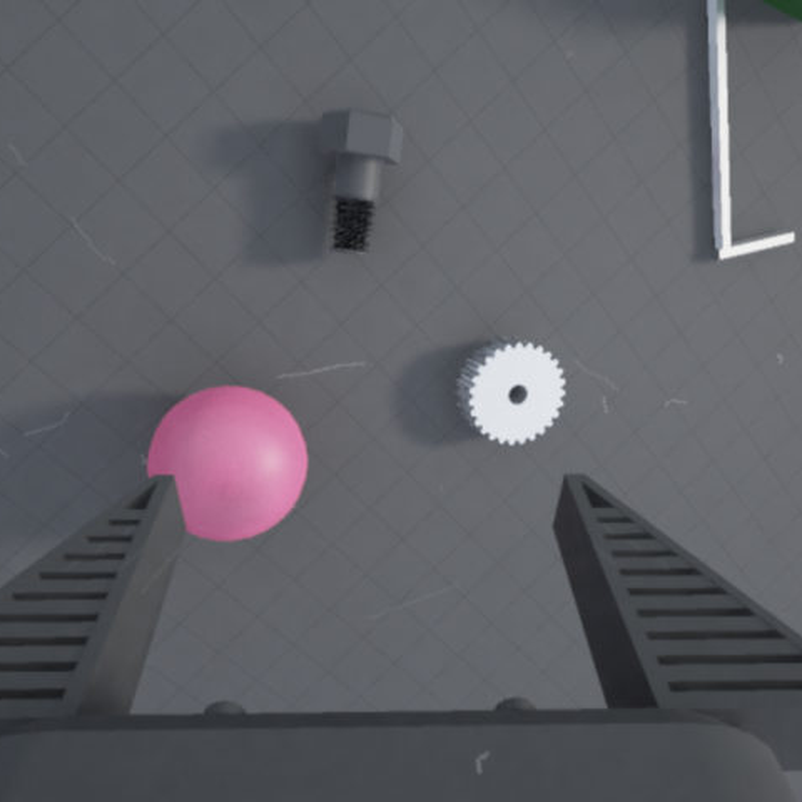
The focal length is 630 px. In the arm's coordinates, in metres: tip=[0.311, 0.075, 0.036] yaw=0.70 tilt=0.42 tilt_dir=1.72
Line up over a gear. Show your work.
Gear: at (495, 381)
Spot straight below the gripper: (323, 417)
Gap right in the image ≈ 0.050 m
Gap up in the image ≈ 0.011 m
Image right, in the arm's axes = (cos(yaw), sin(yaw)) = (cos(0.70), sin(0.70)) = (0.765, 0.644)
Image up, in the arm's axes = (-sin(yaw), cos(yaw)) = (-0.644, 0.765)
Move = gap right × image right + gap up × image up = 0.050 × (0.765, 0.644) + 0.011 × (-0.644, 0.765) = (0.031, 0.041) m
New position = tip + move = (0.311, 0.075) + (0.031, 0.041) = (0.342, 0.116) m
Length of the move = √(0.031² + 0.041²) = 0.051 m
Lined up already (within 0.02 m)? 0.051 ≥ 0.02, so no
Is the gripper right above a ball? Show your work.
Ball: at (231, 461)
Spot straight below the gripper: (323, 417)
Gap right in the image ≈ -0.027 m
Gap up in the image ≈ 0.002 m
Image right, in the arm's axes = (cos(yaw), sin(yaw)) = (cos(0.70), sin(0.70)) = (0.765, 0.644)
Image up, in the arm's axes = (-sin(yaw), cos(yaw)) = (-0.644, 0.765)
Move = gap right × image right + gap up × image up = -0.027 × (0.765, 0.644) + 0.002 × (-0.644, 0.765) = (-0.022, -0.016) m
New position = tip + move = (0.311, 0.075) + (-0.022, -0.016) = (0.289, 0.059) m
Length of the move = √((-0.022)² + (-0.016)²) = 0.027 m
Lined up (within 0.02 m)? 0.027 ≥ 0.02, so no
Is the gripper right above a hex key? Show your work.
Hex key: at (722, 147)
Spot straight below the gripper: (323, 417)
Gap right in the image ≈ 0.125 m
Gap up in the image ≈ 0.080 m
Image right, in the arm's axes = (cos(yaw), sin(yaw)) = (cos(0.70), sin(0.70)) = (0.765, 0.644)
Image up, in the arm's axes = (-sin(yaw), cos(yaw)) = (-0.644, 0.765)
Move = gap right × image right + gap up × image up = 0.125 × (0.765, 0.644) + 0.080 × (-0.644, 0.765) = (0.044, 0.142) m
New position = tip + move = (0.311, 0.075) + (0.044, 0.142) = (0.355, 0.217) m
Length of the move = √(0.044² + 0.142²) = 0.149 m
Lined up (within 0.02 m)? 0.149 ≥ 0.02, so no
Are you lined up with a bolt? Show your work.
Bolt: at (358, 169)
Spot straight below the gripper: (323, 417)
Gap right in the image ≈ 0.008 m
Gap up in the image ≈ 0.069 m
Image right, in the arm's axes = (cos(yaw), sin(yaw)) = (cos(0.70), sin(0.70)) = (0.765, 0.644)
Image up, in the arm's axes = (-sin(yaw), cos(yaw)) = (-0.644, 0.765)
Move = gap right × image right + gap up × image up = 0.008 × (0.765, 0.644) + 0.069 × (-0.644, 0.765) = (-0.038, 0.058) m
New position = tip + move = (0.311, 0.075) + (-0.038, 0.058) = (0.273, 0.133) m
Length of the move = √((-0.038)² + 0.058²) = 0.069 m
Lined up (within 0.02 m)? 0.069 ≥ 0.02, so no
